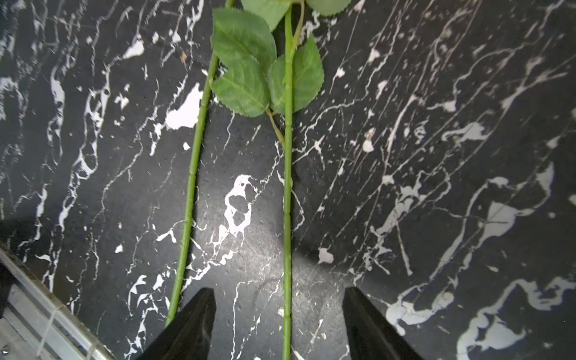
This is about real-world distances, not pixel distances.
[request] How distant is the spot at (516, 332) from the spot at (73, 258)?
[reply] 35.0 centimeters
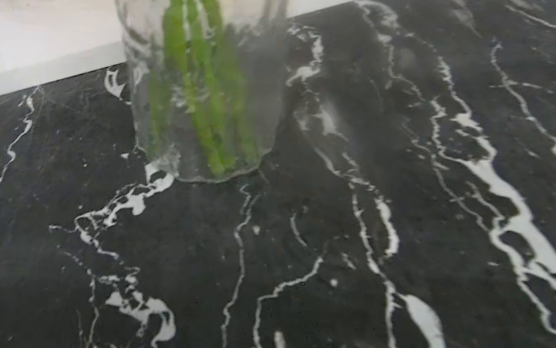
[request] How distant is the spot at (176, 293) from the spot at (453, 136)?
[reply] 15.4 centimeters
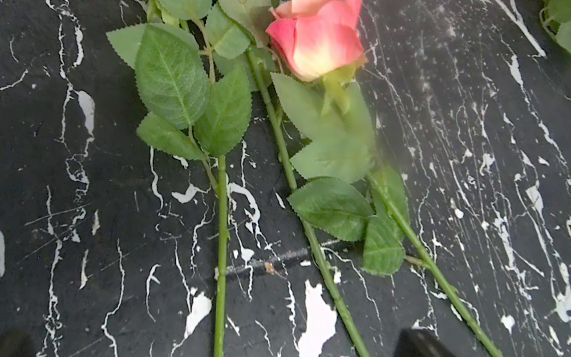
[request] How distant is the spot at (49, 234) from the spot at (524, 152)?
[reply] 36.3 centimeters
